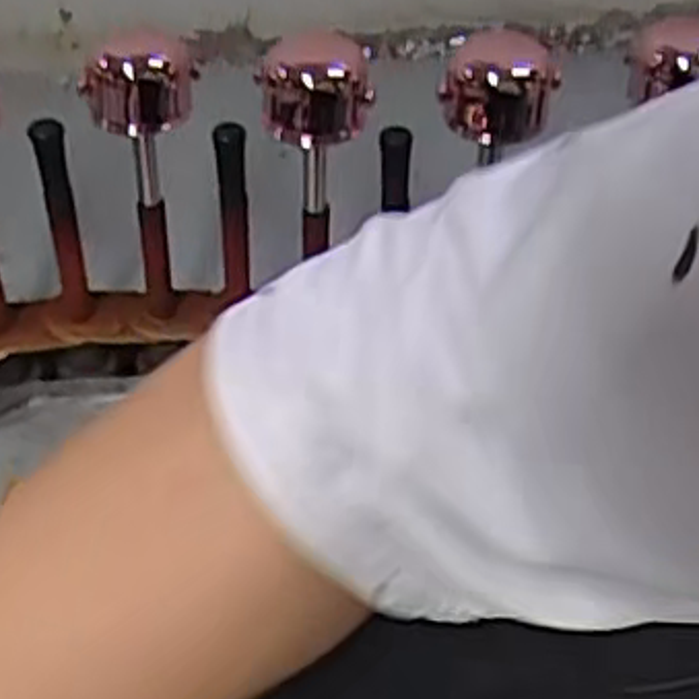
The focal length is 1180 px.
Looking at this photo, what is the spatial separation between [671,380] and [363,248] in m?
0.092

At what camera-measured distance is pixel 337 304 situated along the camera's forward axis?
0.265 metres

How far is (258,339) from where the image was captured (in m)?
0.270

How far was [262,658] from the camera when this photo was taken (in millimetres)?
285

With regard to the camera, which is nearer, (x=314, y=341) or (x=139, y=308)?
(x=314, y=341)

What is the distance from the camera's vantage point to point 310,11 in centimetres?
105.2

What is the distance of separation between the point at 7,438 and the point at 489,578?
1.650ft

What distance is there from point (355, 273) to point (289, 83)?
38.4 centimetres

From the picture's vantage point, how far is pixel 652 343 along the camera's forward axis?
0.206 m

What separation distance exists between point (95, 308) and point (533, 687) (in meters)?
0.488

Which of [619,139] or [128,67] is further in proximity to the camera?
[128,67]

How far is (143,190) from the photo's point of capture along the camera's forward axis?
27.16 inches

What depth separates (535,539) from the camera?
0.848ft

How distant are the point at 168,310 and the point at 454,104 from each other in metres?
0.241

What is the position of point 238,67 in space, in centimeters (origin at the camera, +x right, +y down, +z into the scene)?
(-9.6, -24.4, 100.1)

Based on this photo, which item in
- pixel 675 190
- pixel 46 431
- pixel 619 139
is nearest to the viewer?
pixel 675 190

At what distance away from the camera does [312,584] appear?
10.91 inches

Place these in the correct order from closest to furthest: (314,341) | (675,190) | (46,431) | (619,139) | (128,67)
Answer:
(675,190) → (619,139) → (314,341) → (128,67) → (46,431)

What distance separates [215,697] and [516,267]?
0.420 feet

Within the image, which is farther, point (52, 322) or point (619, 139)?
point (52, 322)

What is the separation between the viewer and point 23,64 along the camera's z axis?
97.6 centimetres

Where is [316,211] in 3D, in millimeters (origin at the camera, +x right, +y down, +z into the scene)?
(-20, -83, 703)

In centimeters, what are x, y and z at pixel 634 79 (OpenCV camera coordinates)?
(16.0, -15.2, 65.8)
